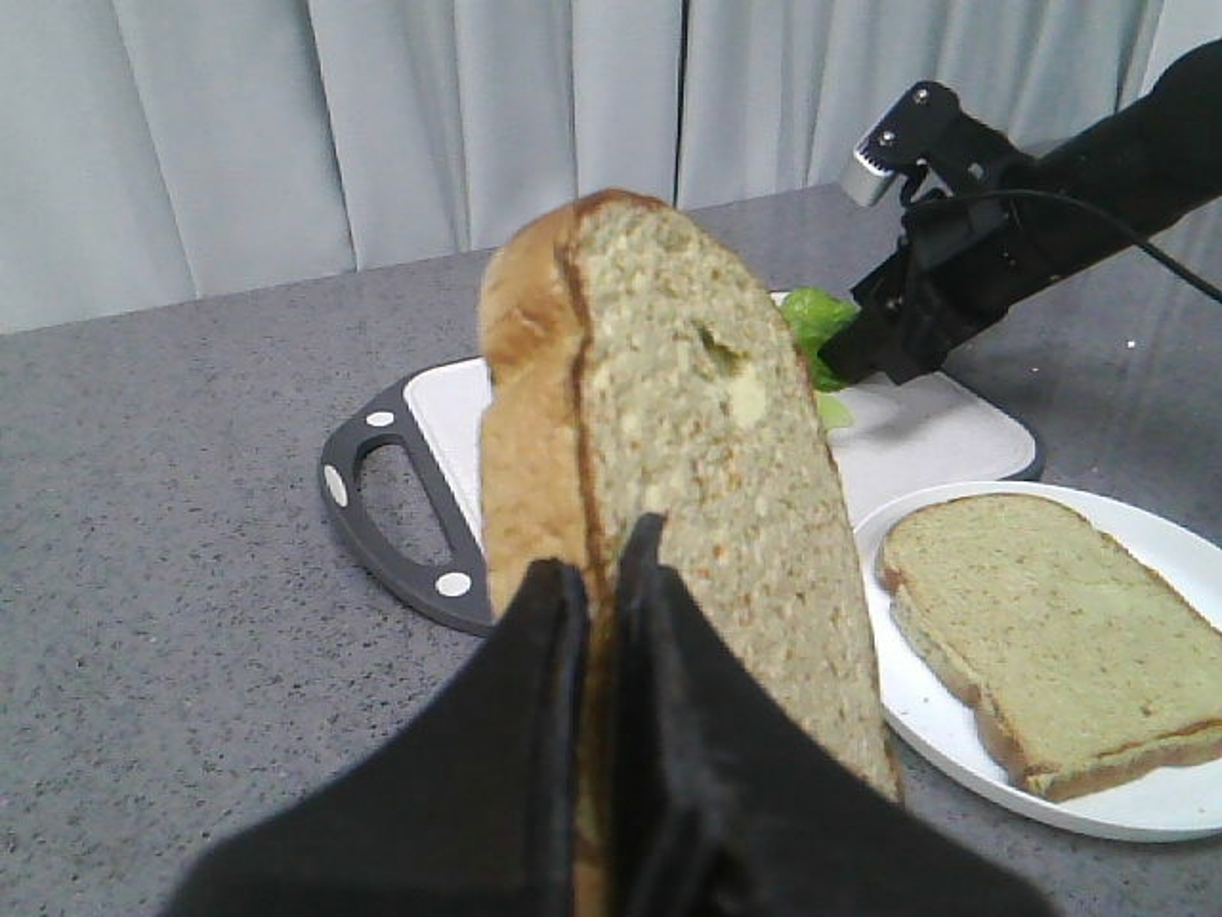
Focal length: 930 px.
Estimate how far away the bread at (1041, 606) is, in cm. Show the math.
Actual size ≈ 13.5 cm
Endpoints: (962, 499), (1158, 765)
Apparent size = √((1158 − 962)² + (765 − 499)²) = 330 px
Depth = focal length × actual size / apparent size = 930 × 13.5 / 330 = 38.0 cm
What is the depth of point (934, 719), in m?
0.35
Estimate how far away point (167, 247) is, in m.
0.66
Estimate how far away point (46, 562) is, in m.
0.45
